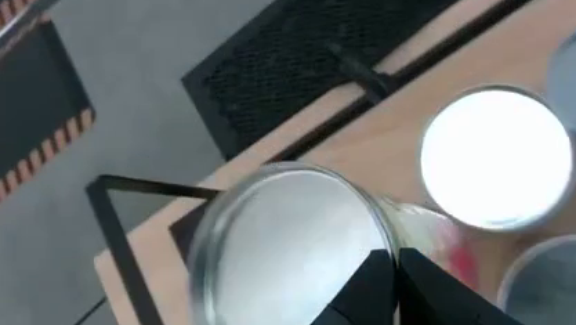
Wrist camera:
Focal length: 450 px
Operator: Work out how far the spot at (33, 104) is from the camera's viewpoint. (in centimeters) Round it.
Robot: Around 176 centimeters
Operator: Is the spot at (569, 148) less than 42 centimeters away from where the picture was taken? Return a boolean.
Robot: True
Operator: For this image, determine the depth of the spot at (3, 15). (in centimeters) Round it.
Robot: Around 192 centimeters
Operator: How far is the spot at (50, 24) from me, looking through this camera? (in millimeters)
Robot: Around 1788 millimeters
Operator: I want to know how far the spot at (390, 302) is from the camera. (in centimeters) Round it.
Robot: Around 7 centimeters
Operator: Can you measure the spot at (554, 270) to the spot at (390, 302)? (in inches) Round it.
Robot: Around 6 inches
